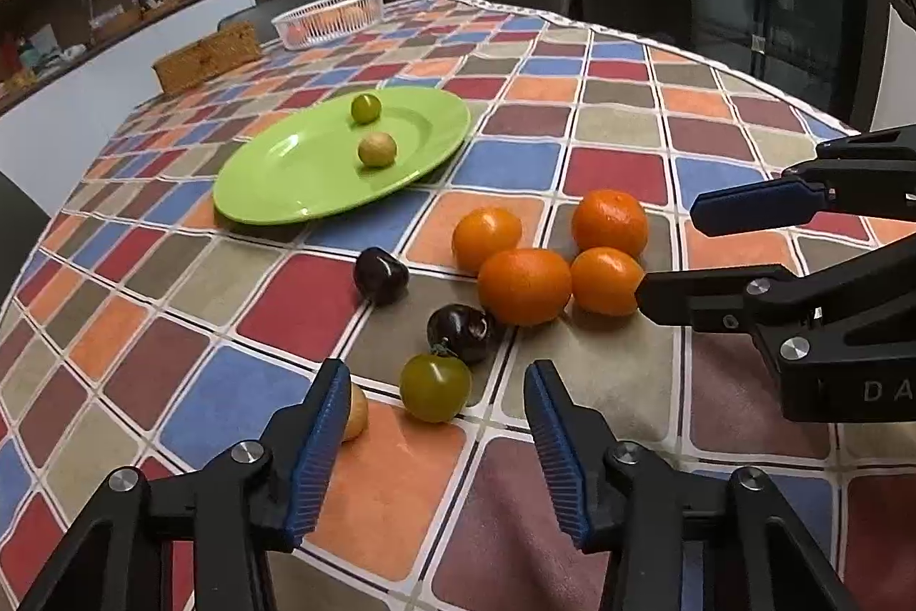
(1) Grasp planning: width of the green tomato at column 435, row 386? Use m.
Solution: 0.027 m, roughly.
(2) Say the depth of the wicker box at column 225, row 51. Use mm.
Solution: The depth is 840 mm.
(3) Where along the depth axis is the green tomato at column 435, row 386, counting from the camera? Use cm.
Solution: Close to 15.8 cm.
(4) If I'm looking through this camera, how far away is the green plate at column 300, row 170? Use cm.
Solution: The green plate at column 300, row 170 sits about 35.2 cm away.
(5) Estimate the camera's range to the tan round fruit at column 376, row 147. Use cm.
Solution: Approximately 31.0 cm.
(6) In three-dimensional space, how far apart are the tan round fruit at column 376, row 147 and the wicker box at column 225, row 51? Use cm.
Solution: Close to 79.1 cm.
